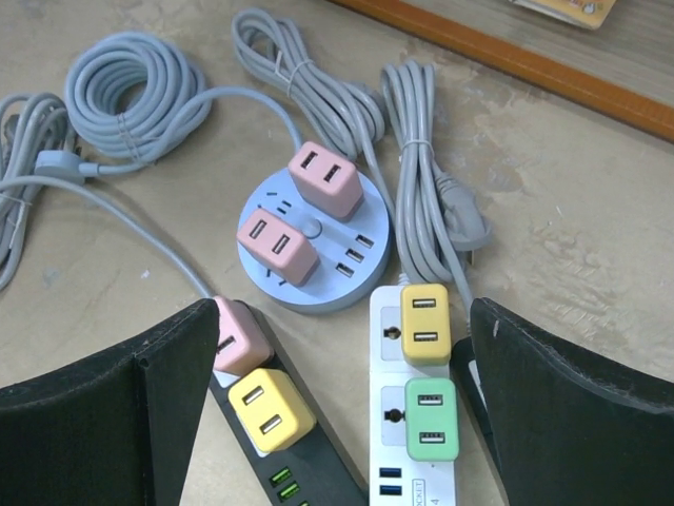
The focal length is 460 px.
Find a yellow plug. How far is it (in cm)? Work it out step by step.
Pixel: (424, 297)
Endpoints: (424, 285), (428, 365)
Size in the image = sqrt((428 - 424)**2 + (365 - 285)**2) = 80 px
Physical size ~ 4.2 cm
Distance from the camera = focal length * physical size / size in the image = 460 * 4.2 / 80 = 24.1 cm
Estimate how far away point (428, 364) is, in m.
0.255
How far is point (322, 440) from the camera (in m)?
0.272
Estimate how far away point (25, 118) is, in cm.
36.8
